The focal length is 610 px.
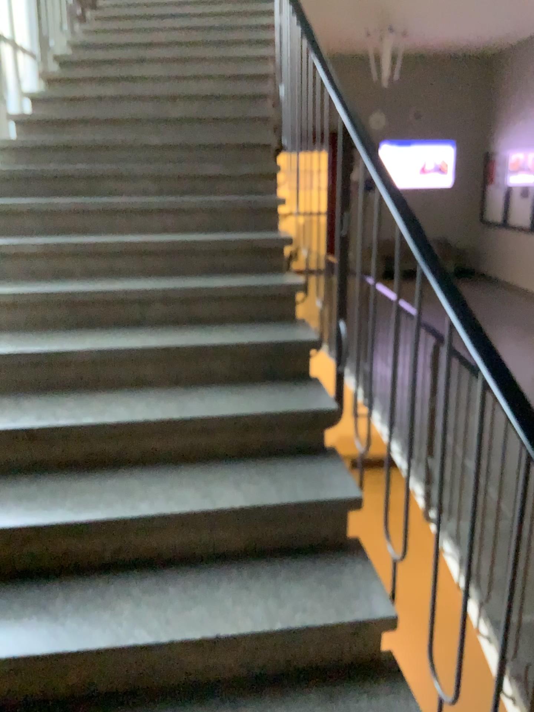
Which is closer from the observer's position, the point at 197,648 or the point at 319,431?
the point at 197,648

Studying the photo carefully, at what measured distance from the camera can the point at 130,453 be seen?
1.93 m

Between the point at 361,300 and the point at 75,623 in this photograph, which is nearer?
the point at 75,623

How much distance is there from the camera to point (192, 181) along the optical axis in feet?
10.6

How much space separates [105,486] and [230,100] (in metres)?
2.92

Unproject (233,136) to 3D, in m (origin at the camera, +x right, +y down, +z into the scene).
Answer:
(-0.19, -1.25, 3.58)

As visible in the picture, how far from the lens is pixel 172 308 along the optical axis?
2434 millimetres

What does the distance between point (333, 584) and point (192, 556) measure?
416 millimetres

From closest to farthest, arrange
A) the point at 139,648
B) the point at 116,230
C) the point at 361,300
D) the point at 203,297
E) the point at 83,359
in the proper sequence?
the point at 139,648
the point at 361,300
the point at 83,359
the point at 203,297
the point at 116,230

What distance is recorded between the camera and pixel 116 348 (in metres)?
2.21

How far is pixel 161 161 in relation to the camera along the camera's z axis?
11.0ft

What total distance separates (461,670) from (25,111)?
3734 mm

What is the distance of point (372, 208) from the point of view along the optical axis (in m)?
1.63

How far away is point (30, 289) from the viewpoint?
97.7 inches

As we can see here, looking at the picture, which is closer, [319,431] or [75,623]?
[75,623]

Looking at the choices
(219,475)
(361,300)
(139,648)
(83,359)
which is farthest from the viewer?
(83,359)

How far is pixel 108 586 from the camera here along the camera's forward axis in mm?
1595

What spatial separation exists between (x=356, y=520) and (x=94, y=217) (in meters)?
1.95

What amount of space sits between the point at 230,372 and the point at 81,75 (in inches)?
117

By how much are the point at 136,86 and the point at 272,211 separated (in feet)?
5.68

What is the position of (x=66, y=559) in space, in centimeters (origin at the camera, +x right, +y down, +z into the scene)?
(-55, 59, 169)

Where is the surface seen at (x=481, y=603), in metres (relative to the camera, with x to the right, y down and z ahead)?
(0.56, 0.66, 1.57)

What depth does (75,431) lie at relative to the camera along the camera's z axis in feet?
6.24
